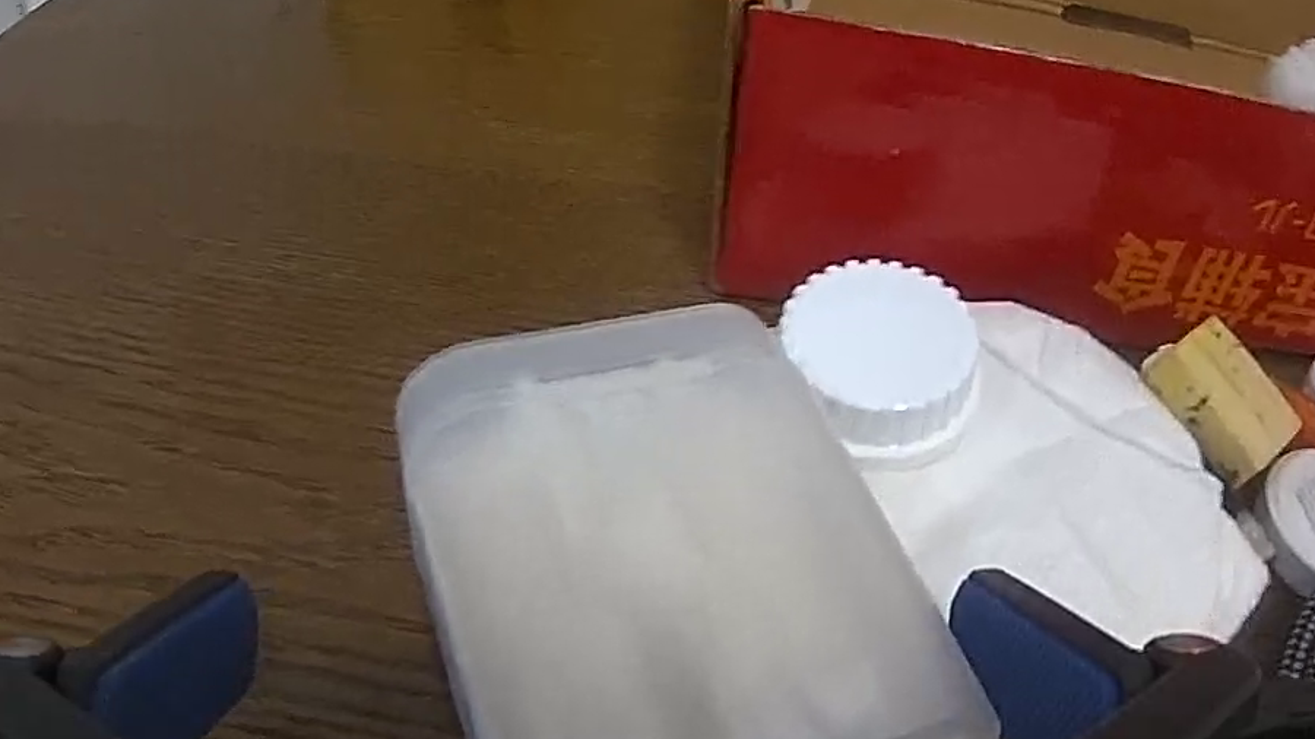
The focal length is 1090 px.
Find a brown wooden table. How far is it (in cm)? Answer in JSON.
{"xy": [27, 286], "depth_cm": 23.9}
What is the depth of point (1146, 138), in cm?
19.9
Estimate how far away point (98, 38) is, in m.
0.353
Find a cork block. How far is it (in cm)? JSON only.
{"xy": [1220, 396], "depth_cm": 19.1}
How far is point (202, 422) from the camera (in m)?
0.207
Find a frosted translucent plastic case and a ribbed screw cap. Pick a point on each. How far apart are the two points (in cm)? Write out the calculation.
Frosted translucent plastic case: pixel (687, 593), depth: about 13.4 cm
Ribbed screw cap: pixel (884, 360), depth: about 18.8 cm
Gap across the image: about 4.7 cm
Depth gap = 18.8 - 13.4 = 5.4 cm
Total distance = sqrt(gap across the image^2 + depth gap^2) = sqrt(4.7^2 + 5.4^2) = 7.2 cm
